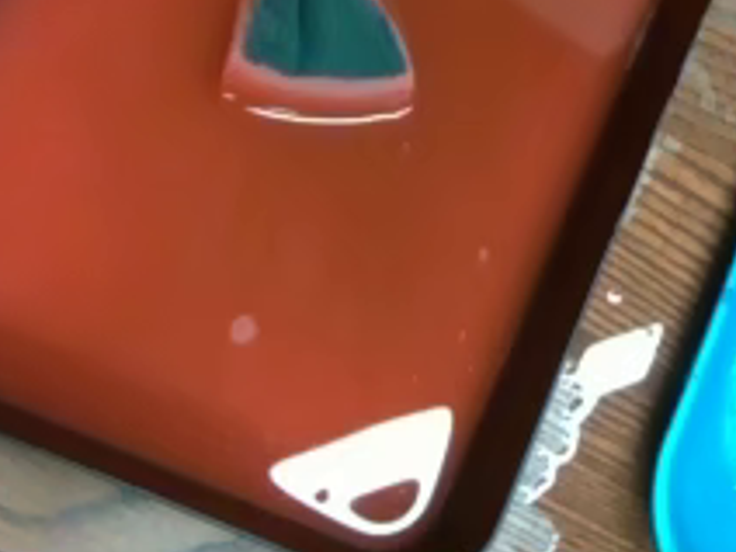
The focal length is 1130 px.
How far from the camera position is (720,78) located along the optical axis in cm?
36.4

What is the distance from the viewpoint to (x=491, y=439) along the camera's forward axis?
32.5 centimetres

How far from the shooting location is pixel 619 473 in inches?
13.27

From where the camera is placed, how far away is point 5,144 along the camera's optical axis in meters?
0.32

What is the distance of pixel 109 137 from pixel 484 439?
0.13 m

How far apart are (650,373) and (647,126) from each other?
77mm

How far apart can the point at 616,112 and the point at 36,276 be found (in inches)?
6.73

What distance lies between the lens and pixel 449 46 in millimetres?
344

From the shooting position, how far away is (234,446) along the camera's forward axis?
0.32 m

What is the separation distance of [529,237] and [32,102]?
0.458 feet

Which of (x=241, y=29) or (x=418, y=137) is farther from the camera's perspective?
(x=418, y=137)

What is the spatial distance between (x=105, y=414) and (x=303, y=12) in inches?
4.59

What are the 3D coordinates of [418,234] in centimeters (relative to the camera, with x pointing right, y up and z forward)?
(1.6, 1.2, 33.4)

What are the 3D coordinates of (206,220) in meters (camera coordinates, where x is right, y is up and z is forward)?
(-0.042, 0.015, 0.324)

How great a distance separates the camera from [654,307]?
0.35 metres

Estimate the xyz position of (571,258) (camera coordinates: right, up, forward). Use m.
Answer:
(0.061, 0.005, 0.334)

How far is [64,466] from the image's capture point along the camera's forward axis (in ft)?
1.02

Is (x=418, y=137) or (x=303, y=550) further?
(x=418, y=137)

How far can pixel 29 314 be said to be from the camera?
1.023 feet

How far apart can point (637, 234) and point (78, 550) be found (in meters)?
0.18

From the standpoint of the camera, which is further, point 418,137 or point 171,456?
point 418,137
